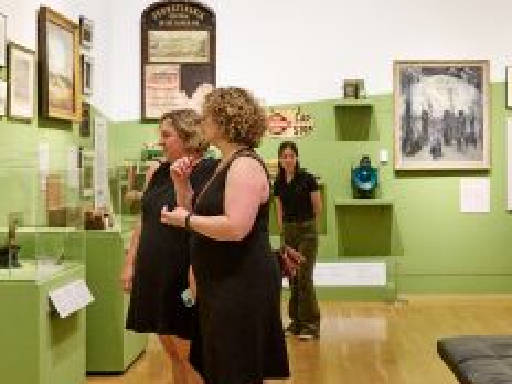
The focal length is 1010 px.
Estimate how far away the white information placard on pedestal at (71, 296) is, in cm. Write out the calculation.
Opposite edges: (51, 307), (90, 289)
Real size: about 24.9 cm
Apparent size = sqrt((90 - 51)^2 + (307 - 289)^2) = 43 px
Distance = focal length * real size / apparent size = 1010 * 24.9 / 43 = 584.9 cm
